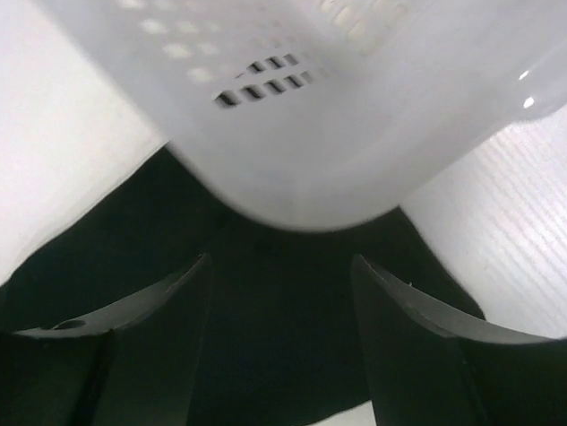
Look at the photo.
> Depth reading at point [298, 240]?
about 24.5 cm
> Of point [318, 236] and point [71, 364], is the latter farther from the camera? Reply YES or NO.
NO
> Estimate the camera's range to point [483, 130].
about 20.2 cm
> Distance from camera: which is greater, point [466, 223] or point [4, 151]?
point [4, 151]
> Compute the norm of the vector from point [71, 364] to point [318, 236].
about 19.5 cm
